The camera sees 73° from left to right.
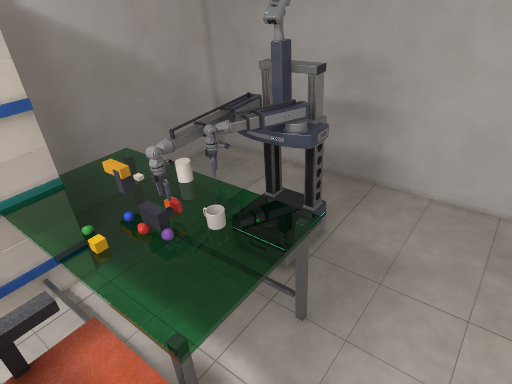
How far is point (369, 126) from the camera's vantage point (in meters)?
3.06

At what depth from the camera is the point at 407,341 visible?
6.089 ft

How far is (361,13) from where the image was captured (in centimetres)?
269.0

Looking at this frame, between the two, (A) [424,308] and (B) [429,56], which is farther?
(B) [429,56]

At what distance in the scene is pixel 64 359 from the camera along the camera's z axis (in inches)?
48.74

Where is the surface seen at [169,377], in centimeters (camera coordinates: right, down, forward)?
(-44.0, 94.4, 176.2)

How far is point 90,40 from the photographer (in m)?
2.79

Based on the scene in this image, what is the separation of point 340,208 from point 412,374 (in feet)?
4.82

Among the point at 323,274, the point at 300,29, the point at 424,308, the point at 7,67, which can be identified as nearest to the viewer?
the point at 7,67

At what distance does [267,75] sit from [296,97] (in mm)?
1207

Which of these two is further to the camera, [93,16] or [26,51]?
[93,16]

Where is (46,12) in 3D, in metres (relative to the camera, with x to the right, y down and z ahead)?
(-1.513, -1.297, 2.501)

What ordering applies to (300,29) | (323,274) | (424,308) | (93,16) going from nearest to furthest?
(424,308) → (323,274) → (93,16) → (300,29)

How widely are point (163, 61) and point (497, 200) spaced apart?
3.16 meters

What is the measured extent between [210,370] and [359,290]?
1014 mm

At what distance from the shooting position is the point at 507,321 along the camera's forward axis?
1924mm

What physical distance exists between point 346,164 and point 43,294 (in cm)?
277.4

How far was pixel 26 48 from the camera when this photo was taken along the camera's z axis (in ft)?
8.09

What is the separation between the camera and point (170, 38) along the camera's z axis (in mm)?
3378

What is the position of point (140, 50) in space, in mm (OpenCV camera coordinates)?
(-1055, -1292, 3163)

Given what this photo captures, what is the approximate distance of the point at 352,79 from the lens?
2965 mm

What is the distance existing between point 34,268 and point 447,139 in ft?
9.98

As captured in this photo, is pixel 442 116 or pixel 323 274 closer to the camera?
pixel 323 274
